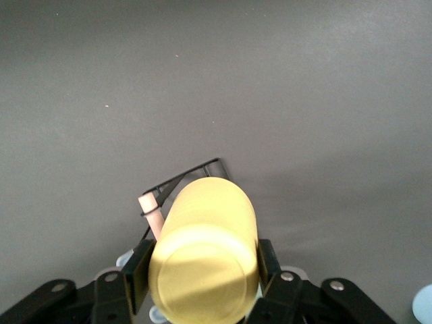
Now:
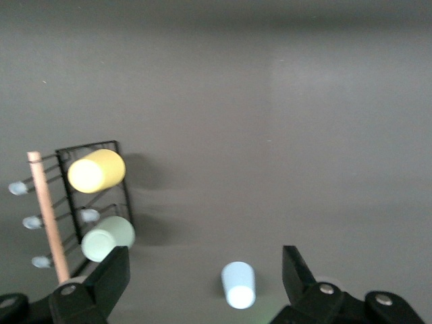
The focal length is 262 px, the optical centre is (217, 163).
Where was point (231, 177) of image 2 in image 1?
[392, 162]
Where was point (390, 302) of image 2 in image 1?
on the gripper
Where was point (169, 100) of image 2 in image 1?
[279, 79]
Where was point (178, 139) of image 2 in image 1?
[304, 130]
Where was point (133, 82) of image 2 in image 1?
[224, 70]
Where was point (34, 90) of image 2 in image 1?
[97, 122]
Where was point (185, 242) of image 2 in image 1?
[349, 274]
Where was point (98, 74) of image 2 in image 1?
[175, 74]
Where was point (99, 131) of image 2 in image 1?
[194, 152]
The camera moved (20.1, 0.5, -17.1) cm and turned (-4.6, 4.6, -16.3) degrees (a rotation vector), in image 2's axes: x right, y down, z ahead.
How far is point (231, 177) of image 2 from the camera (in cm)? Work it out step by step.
Same point in image 1: (392, 162)
Lens distortion: small
With the camera's turn undone = (392, 162) rotated by (4.6, -4.6, 16.3) degrees = (359, 186)
Parallax in x = 359 - 231 = 128 px
Pixels from centre = 359 - 217 = 142 px
Depth = (focal length × move right - pixels from centre × move ahead) / parallax = (262 × 20.1 - 142 × (-17.1)) / 128 = (5266.2 - (-2428.2)) / 128 = 7694.4 / 128 = 60.1 cm
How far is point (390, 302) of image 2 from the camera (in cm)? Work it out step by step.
Same point in image 1: it moves with the camera, so can't triangulate
Depth by eye ≈ 9.3 cm
